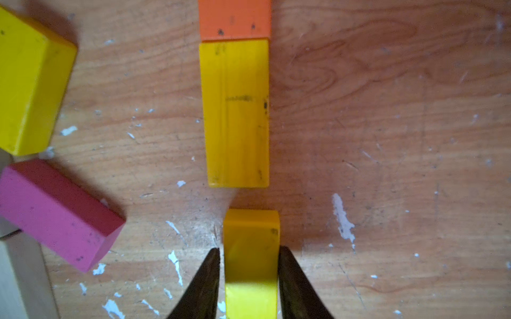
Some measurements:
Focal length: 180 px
How much should the hand move in the plane normal to the approach direction to point right at the yellow block at [250, 229]?
[A] left by 1 mm, down by 21 mm
[B] left by 1 mm, up by 21 mm
B

Is the orange block at [234, 19] within 50 mm of the gripper's line of approach?
[A] Yes
[B] No
B

Along the approach vector, what's the offset from the TCP to the orange block at [234, 19]?
[A] 52 mm
[B] 24 mm
B

